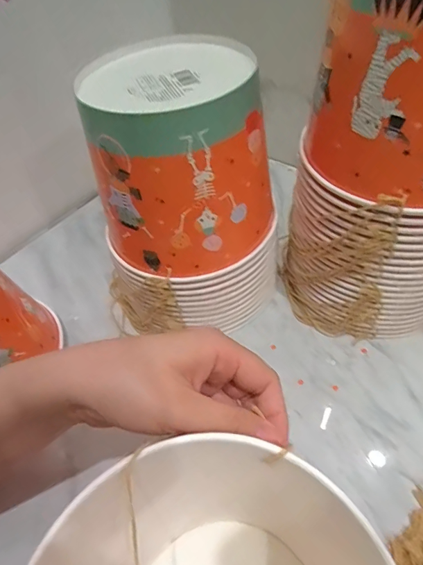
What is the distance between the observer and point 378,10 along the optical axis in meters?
0.212

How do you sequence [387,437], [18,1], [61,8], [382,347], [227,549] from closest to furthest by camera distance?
[227,549] → [387,437] → [382,347] → [18,1] → [61,8]

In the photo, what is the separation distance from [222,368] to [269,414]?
0.128 ft

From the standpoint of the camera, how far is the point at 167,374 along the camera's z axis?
0.702ft

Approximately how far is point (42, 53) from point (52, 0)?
8.3cm

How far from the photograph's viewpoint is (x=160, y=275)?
1.082ft

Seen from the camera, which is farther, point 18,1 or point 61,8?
point 61,8

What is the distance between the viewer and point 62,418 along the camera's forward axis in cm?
23.5

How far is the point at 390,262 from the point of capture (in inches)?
11.96

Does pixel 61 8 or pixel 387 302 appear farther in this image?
pixel 61 8

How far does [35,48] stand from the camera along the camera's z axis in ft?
1.685

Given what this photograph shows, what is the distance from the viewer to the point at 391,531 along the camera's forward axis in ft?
0.925

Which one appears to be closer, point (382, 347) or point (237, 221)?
point (237, 221)

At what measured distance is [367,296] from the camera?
33.7cm

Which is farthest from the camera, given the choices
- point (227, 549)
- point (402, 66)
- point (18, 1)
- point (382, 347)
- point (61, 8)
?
point (61, 8)

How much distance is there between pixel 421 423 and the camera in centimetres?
32.9

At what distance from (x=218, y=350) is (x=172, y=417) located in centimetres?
4.5

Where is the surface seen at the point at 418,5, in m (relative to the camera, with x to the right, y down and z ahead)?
(0.103, -0.138, 0.199)

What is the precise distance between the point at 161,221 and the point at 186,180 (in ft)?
0.125

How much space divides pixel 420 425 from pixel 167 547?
219 mm

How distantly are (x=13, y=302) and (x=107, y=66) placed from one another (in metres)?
0.210

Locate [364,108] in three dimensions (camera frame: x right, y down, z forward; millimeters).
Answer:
(94, -106, 244)

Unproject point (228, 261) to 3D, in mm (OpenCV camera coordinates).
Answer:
(14, -18, 332)
